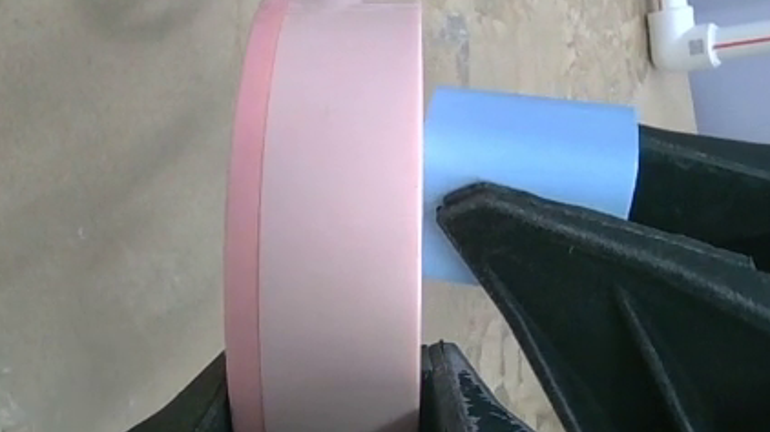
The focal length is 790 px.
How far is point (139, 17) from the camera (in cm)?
25.2
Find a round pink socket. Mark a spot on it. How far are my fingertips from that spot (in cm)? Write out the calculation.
Where the fingertips would meet: at (347, 353), depth ≈ 14.8 cm
Round pink socket: at (322, 254), depth ≈ 10.8 cm
Ahead = object depth − fingertip depth = 10.8 − 14.8 = -4.0 cm
Right of the fingertips ≈ -0.1 cm
Down from the fingertips ≈ -2.0 cm
Total distance = √(ahead² + right² + down²) = √((-4.0)² + (-0.1)² + (-2.0)²) = 4.5 cm
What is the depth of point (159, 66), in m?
0.258
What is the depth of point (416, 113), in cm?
11.3
